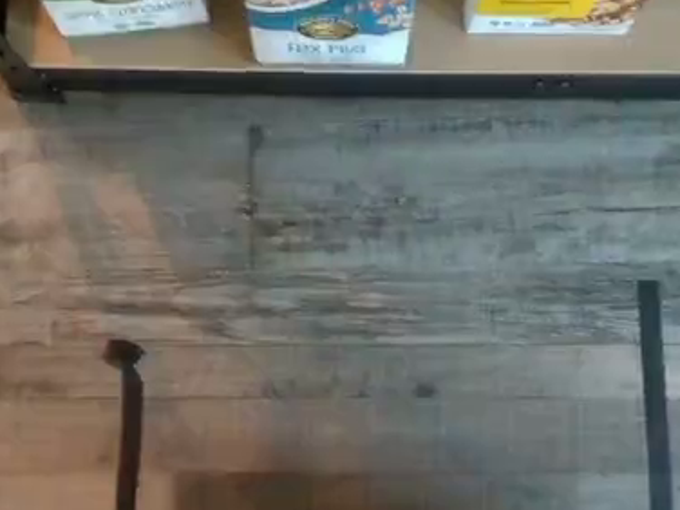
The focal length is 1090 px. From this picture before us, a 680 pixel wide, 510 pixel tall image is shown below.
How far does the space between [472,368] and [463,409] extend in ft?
0.12

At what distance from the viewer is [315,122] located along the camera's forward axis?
1002 mm

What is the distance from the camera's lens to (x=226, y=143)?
999 mm

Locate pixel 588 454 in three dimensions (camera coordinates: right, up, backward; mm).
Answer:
(216, -174, -950)

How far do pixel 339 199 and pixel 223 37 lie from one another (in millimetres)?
175

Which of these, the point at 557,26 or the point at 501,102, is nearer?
the point at 557,26

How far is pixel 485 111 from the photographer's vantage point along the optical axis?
1003mm

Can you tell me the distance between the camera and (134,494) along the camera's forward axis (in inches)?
37.35

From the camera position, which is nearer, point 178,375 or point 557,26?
point 557,26

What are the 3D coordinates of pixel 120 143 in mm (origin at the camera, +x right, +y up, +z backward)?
(-202, 102, -1001)

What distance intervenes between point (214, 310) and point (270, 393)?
0.297 feet

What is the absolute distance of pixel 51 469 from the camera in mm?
955

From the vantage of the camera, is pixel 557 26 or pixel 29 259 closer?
pixel 557 26

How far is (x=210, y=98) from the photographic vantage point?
100.7cm

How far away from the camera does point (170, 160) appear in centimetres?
99.7

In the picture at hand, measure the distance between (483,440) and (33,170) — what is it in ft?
1.56

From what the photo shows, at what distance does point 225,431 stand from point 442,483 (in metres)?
0.20

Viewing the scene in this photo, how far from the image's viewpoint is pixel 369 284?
3.203 ft

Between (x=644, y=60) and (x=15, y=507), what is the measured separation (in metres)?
0.66

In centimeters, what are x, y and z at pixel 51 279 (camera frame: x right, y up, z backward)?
(-26.2, -2.2, -98.2)

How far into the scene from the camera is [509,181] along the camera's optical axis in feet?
3.25
